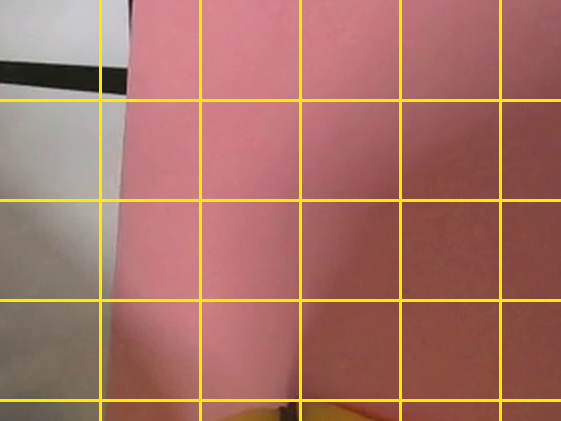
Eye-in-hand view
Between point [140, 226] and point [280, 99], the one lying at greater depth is point [140, 226].
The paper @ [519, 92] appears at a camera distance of 7.0cm.
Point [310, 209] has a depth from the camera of 8.9cm.
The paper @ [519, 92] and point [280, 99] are 3.0cm apart.
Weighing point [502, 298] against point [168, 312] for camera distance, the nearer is point [502, 298].
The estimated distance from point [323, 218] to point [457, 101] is 2.2cm.
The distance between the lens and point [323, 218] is 8.8cm.
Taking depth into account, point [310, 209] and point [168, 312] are 3.3cm apart.
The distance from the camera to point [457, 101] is 7.4cm.
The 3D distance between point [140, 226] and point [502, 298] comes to 5.7cm.
